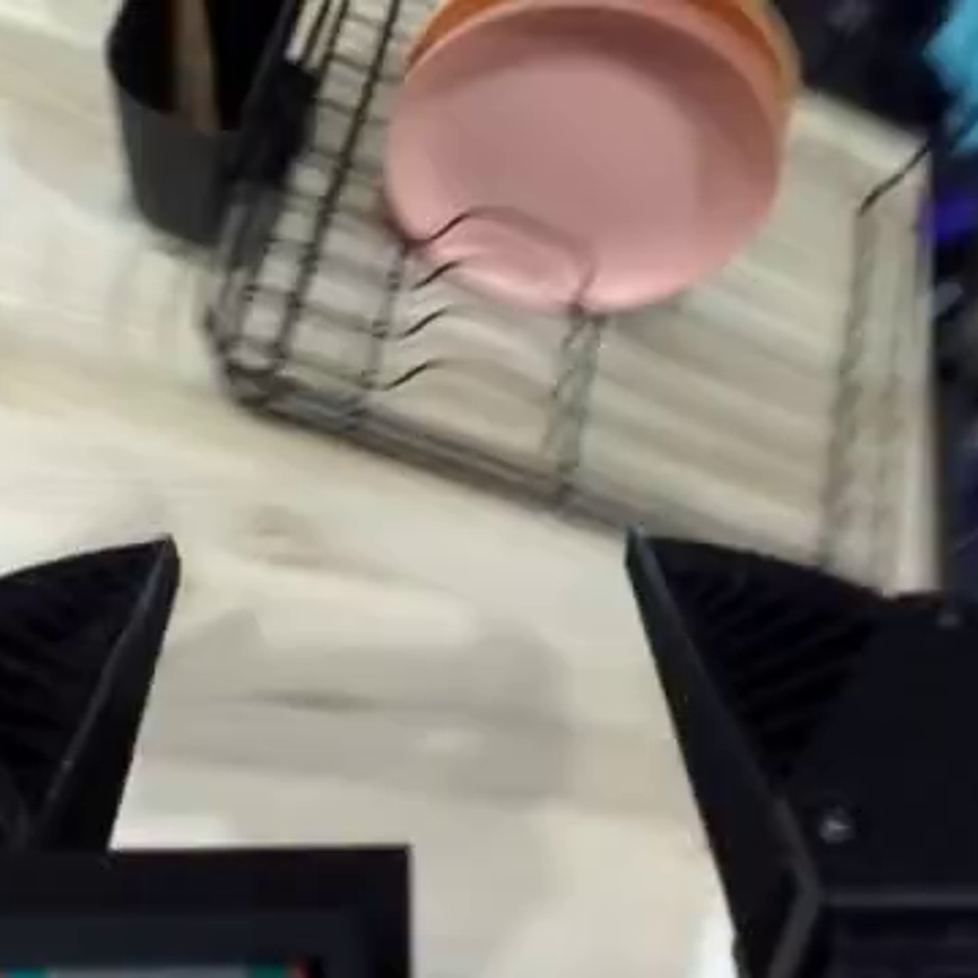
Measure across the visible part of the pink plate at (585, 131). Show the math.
Real size ≈ 17.4 cm
Edges: (387, 156), (778, 156)
Apparent size = 778 − 387 = 391 px
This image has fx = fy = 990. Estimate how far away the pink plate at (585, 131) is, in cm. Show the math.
Distance = focal length × real size ÷ apparent size = 990 × 17.4 ÷ 391 = 44.1 cm
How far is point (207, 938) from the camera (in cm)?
10.0
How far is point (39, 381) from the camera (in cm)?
43.9
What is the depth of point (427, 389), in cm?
49.7
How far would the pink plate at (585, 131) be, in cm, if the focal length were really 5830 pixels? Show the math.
Distance = focal length × real size ÷ apparent size = 5830 × 17.4 ÷ 391 = 259.4 cm
